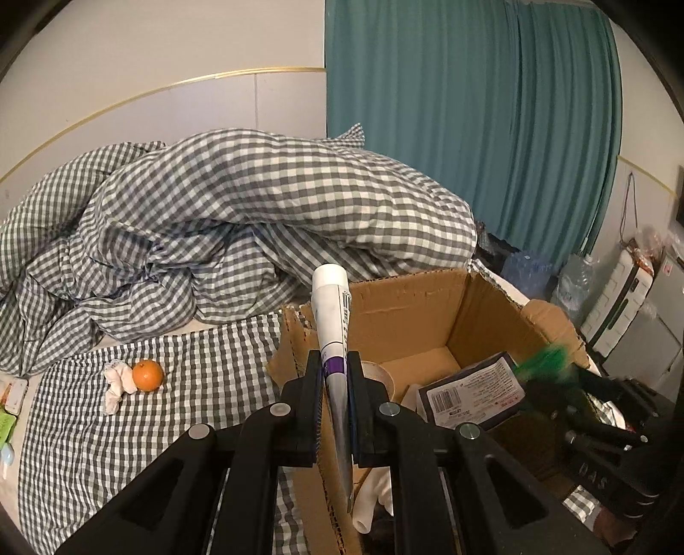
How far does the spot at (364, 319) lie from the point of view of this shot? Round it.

32 centimetres

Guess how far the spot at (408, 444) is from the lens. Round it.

6 centimetres

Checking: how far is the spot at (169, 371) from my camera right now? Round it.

38 centimetres

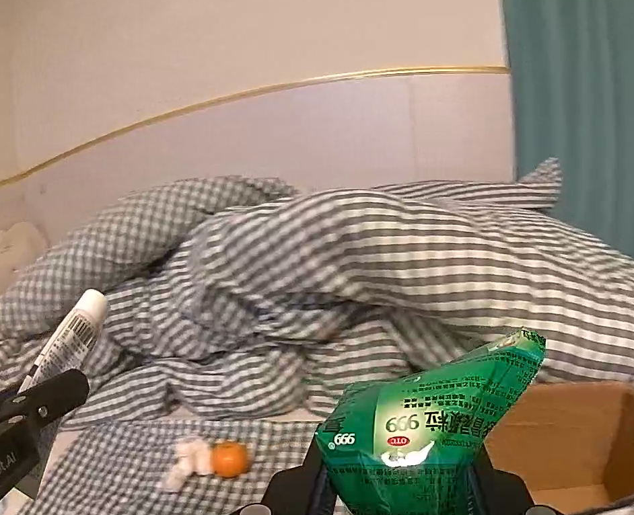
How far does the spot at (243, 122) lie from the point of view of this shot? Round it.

141 centimetres

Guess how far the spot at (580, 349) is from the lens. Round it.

33 centimetres

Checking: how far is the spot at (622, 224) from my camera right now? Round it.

132 centimetres

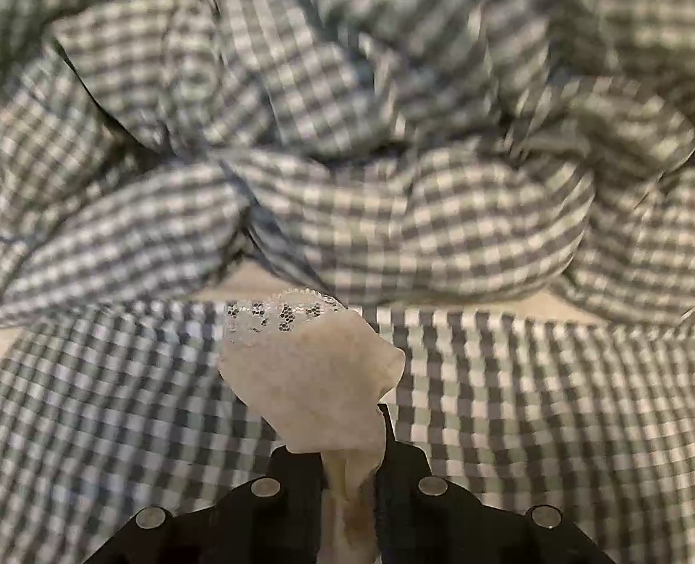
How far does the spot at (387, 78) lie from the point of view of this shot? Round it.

19 centimetres

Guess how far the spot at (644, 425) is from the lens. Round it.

18 centimetres

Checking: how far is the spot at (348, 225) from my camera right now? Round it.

24 centimetres

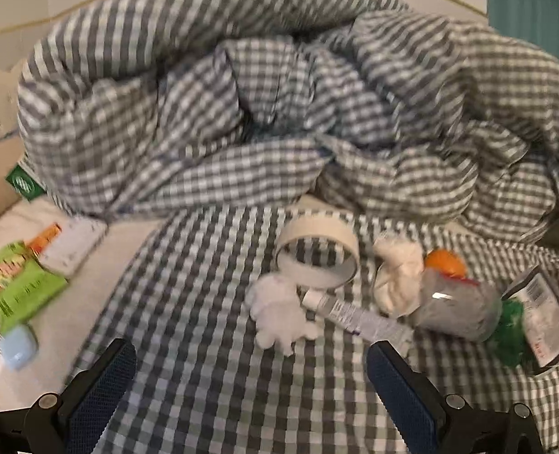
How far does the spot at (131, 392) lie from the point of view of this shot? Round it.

18 centimetres

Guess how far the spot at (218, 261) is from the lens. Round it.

31 centimetres

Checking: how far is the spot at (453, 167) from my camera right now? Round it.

35 centimetres

